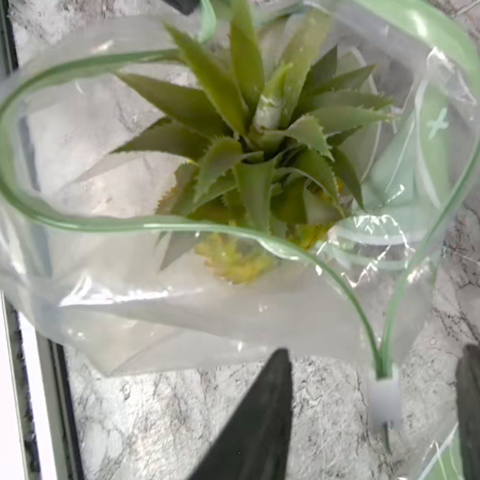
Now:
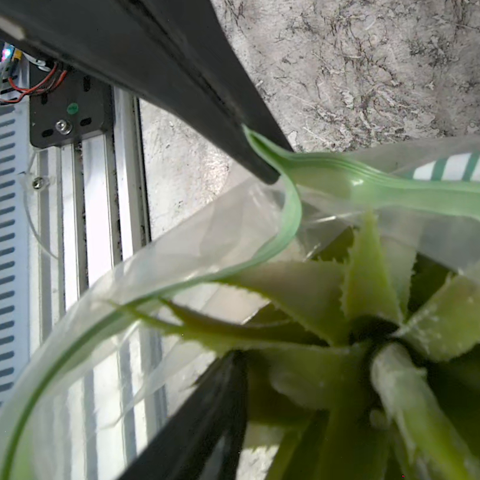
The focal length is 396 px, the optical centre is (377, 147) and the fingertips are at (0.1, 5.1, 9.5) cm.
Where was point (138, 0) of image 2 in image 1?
out of view
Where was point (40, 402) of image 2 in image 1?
[11, 109]
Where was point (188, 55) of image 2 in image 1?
out of view
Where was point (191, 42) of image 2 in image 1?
out of view
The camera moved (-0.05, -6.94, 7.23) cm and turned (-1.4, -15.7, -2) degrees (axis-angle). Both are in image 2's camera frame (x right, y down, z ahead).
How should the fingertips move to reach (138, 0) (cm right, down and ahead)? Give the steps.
In image 1: out of view, so can't triangulate
Depth: about 8.1 cm
Right of the camera: about -4.9 cm
Down from the camera: about -2.8 cm
Offset = (right, down, depth) - fingertips = (-4.9, -2.8, 8.1) - (0.1, 5.1, 9.5) = (-5.0, -7.9, -1.4) cm
Between the fingers? no
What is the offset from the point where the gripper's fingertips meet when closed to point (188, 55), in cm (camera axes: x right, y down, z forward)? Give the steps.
In image 1: out of view, so can't triangulate
Depth: about 8.8 cm
Right of the camera = (x - centre x) * depth / focal length = (188 - 377) * 8.8 / 396 = -4.2 cm
Down from the camera = (y - centre y) * depth / focal length = (55 - 147) * 8.8 / 396 = -2.0 cm
Offset = (right, down, depth) - fingertips = (-4.2, -2.0, 8.8) - (0.1, 5.1, 9.5) = (-4.3, -7.1, -0.7) cm
Between the fingers? no
